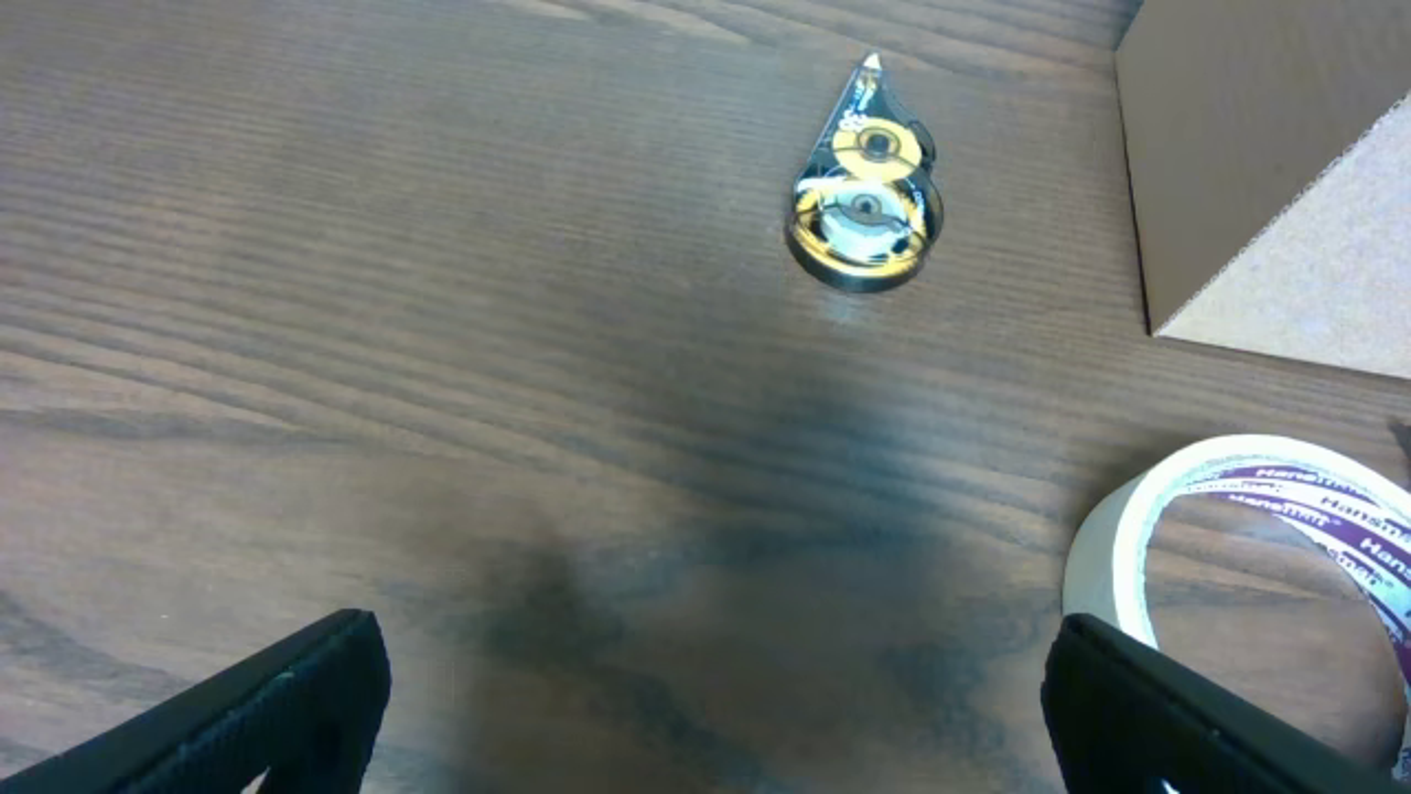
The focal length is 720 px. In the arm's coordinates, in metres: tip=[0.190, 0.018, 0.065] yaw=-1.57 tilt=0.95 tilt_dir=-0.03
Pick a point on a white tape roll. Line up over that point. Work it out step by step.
White tape roll: at (1282, 475)
Going straight down, the gripper lands at: (691, 704)
Gap right in the image: about 0.144 m
Gap up in the image: about 0.051 m
Image right, in the arm's axes = (cos(yaw), sin(yaw)) = (cos(-1.57), sin(-1.57)) = (0.001, -1.000)
Image up, in the arm's axes = (-sin(yaw), cos(yaw)) = (1.000, 0.001)
Move = gap right * image right + gap up * image up = 0.144 * (0.001, -1.000) + 0.051 * (1.000, 0.001) = (0.051, -0.144) m
Goal = tip + move = (0.190, 0.018) + (0.051, -0.144) = (0.241, -0.126) m
Length of the move = sqrt(0.051^2 + (-0.144)^2) = 0.153 m
Already lined up (within 0.02 m)? 0.153 >= 0.02, so no
